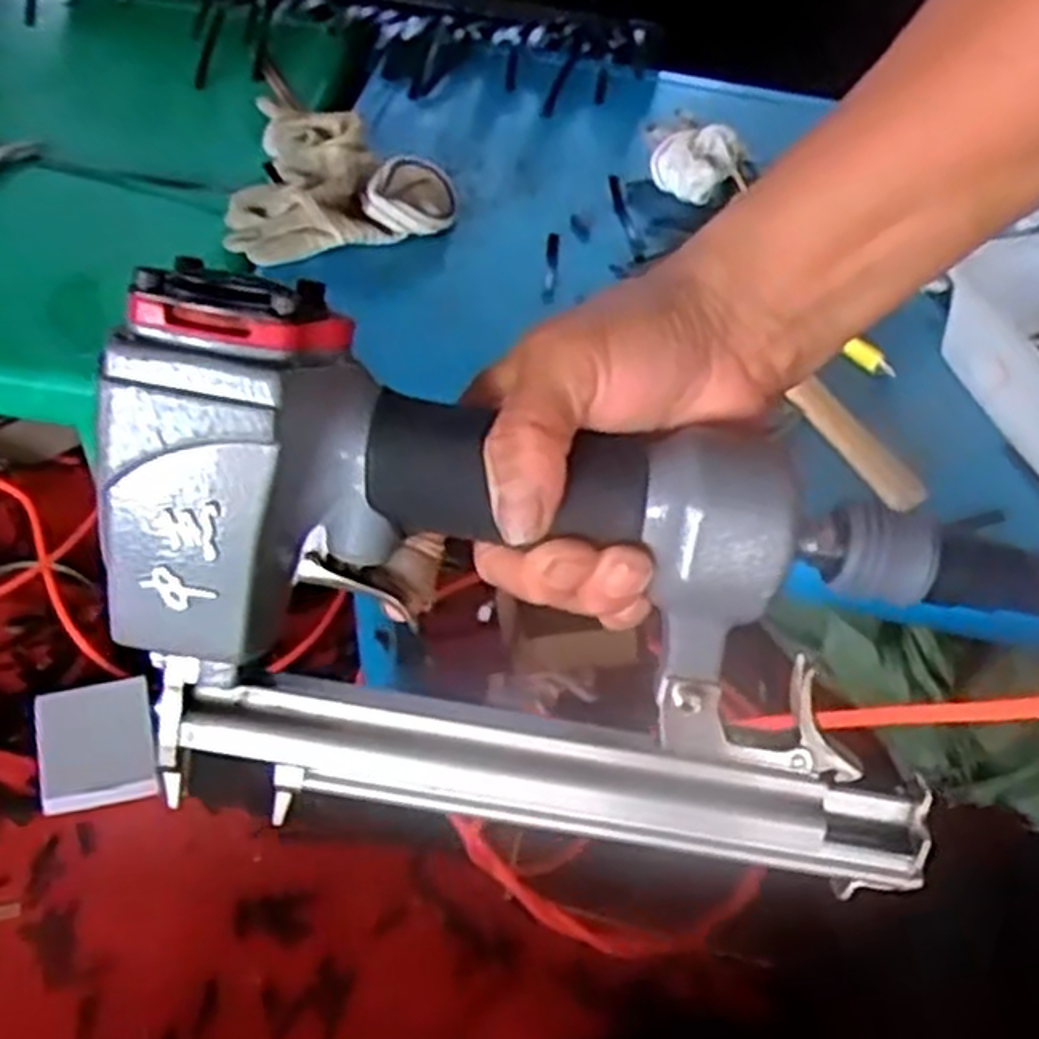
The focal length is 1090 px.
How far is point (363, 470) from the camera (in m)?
0.308
